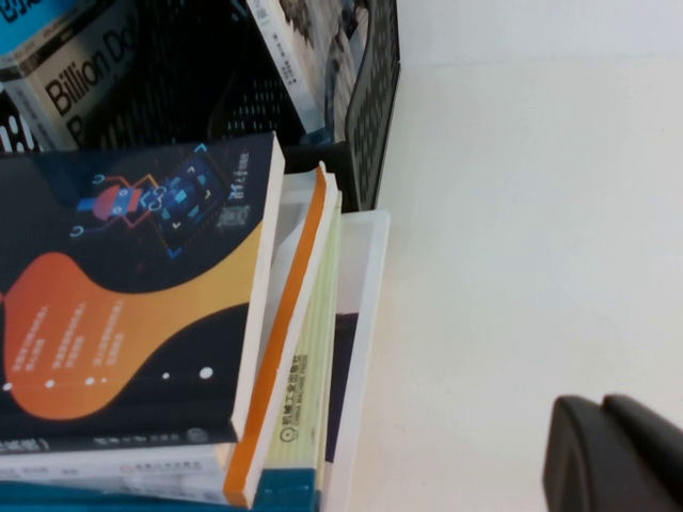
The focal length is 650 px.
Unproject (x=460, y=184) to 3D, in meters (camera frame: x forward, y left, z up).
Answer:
(0.463, -0.086, 0.062)

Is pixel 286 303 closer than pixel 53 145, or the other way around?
pixel 286 303

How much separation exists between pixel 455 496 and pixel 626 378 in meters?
0.11

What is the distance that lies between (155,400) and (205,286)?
0.05 metres

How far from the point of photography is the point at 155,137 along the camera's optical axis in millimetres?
476

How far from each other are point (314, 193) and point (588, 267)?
0.576ft

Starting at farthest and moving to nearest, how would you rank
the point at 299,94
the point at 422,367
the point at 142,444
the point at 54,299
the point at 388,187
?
the point at 388,187 → the point at 299,94 → the point at 422,367 → the point at 54,299 → the point at 142,444

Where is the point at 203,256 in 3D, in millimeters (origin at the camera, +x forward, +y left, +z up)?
(276, 58, 6)

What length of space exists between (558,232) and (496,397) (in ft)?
0.44

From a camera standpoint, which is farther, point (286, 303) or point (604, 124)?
point (604, 124)

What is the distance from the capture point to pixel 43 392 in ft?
0.77

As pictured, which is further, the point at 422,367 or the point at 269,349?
the point at 422,367

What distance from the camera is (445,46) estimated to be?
1.875 feet

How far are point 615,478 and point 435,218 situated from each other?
0.36 metres

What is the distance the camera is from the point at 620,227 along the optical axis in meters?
0.41

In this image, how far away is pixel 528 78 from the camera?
548 mm

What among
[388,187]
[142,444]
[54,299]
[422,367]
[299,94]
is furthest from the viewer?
[388,187]

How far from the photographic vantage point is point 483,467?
0.31 metres

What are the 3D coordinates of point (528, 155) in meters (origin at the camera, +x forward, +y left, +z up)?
(0.476, -0.138, 0.084)

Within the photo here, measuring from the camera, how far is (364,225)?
373 mm

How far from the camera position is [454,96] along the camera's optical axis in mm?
542

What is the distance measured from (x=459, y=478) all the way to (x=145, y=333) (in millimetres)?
163

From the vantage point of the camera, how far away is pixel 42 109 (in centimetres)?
42.9
